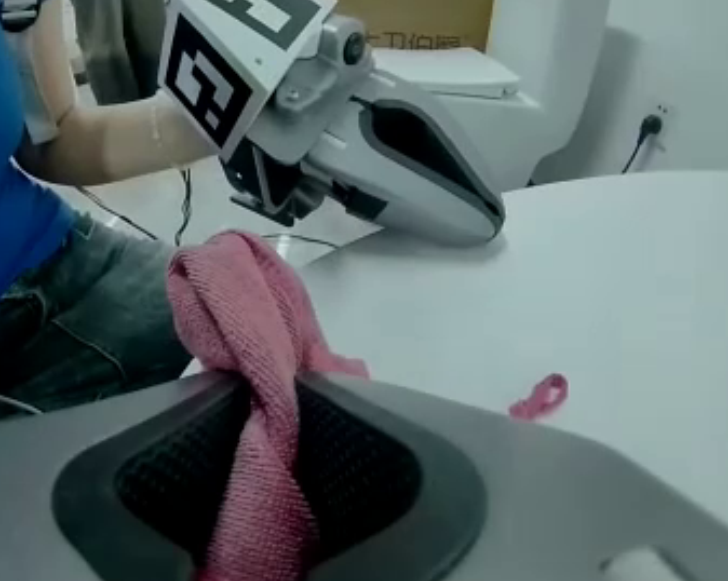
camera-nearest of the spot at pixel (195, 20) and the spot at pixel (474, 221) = spot at pixel (195, 20)
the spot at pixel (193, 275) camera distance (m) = 0.10
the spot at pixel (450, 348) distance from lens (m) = 0.15
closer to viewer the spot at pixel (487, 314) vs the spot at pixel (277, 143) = spot at pixel (277, 143)
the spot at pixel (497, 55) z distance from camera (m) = 0.73
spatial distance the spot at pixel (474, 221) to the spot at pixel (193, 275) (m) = 0.13
